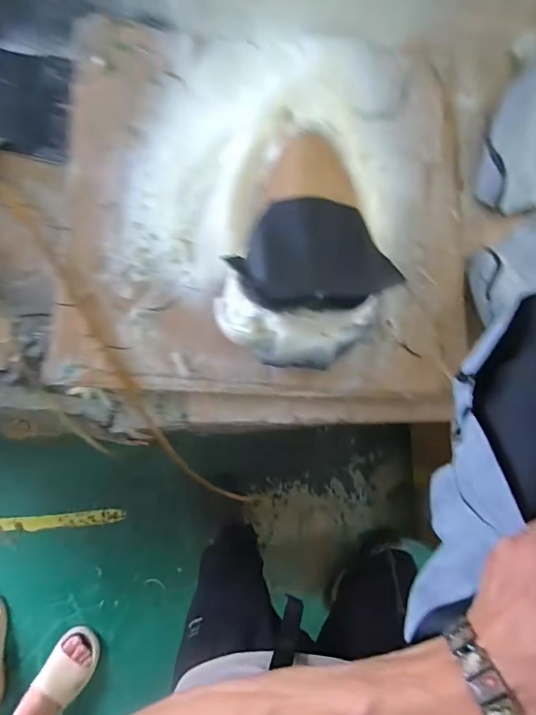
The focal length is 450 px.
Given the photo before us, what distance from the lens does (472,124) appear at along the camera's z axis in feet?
2.374

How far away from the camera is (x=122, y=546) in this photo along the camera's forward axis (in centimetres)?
134.2

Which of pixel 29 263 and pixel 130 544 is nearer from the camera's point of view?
pixel 29 263

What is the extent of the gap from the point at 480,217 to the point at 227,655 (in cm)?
71.7

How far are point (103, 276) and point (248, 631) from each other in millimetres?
514

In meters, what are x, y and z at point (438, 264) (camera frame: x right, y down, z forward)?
(0.262, -0.145, 0.682)

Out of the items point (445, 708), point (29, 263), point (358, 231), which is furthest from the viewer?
point (29, 263)

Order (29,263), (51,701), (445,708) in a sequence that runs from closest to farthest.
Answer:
1. (445,708)
2. (29,263)
3. (51,701)

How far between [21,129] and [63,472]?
1.014m

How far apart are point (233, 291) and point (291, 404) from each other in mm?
191

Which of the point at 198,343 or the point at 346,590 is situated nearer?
the point at 198,343

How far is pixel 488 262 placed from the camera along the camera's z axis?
2.158 ft

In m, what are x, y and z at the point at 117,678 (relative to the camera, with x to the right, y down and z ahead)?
(-0.410, 0.874, 1.277)

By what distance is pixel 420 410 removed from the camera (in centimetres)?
65.3

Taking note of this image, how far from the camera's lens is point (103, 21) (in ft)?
2.237

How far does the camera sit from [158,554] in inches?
53.04

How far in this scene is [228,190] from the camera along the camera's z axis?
67.0cm

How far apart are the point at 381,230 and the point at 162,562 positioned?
1.140 m

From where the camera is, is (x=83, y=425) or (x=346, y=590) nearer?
(x=83, y=425)

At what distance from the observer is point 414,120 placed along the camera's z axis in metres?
0.690

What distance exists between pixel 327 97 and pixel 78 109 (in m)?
0.377

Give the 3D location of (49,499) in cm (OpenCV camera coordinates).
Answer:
(-64.8, 41.9, 139.0)

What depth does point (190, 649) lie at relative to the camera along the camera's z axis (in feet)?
1.939
